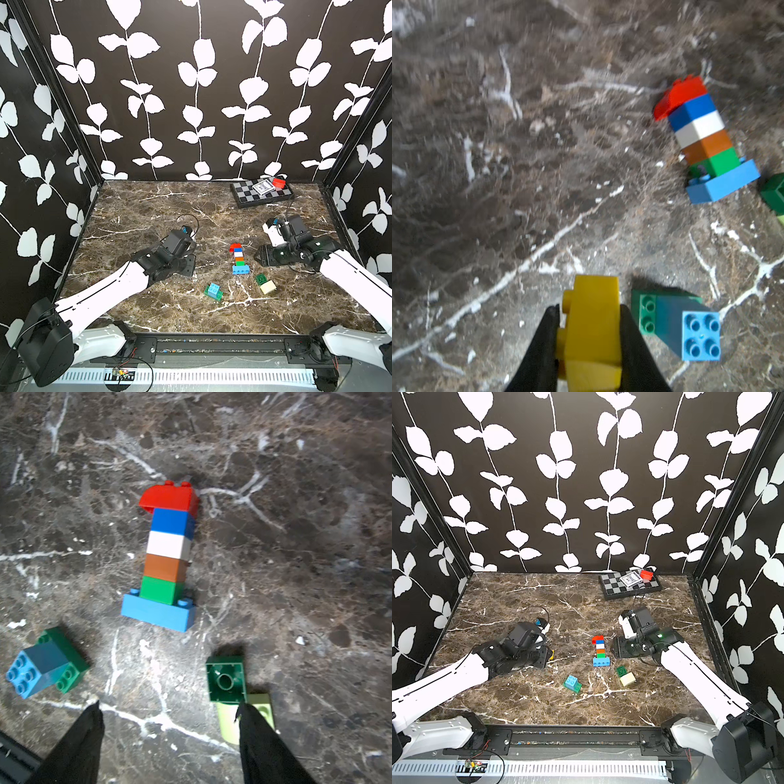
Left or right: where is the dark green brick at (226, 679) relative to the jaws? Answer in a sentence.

To bring the tool in line with the dark green brick at (226, 679), nudge it right.

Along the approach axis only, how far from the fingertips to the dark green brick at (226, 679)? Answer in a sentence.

Measured along the approach axis, the fingertips are short of the dark green brick at (226, 679) by 8.9 centimeters.

